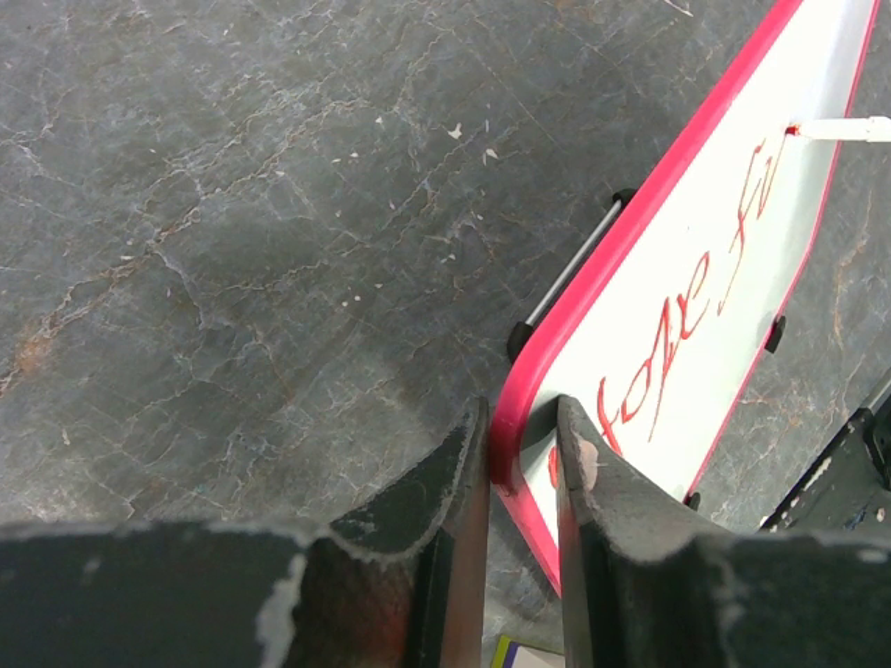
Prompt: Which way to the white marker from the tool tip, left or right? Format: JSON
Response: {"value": "right"}

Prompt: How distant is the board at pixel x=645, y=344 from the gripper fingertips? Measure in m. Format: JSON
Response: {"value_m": 0.055}

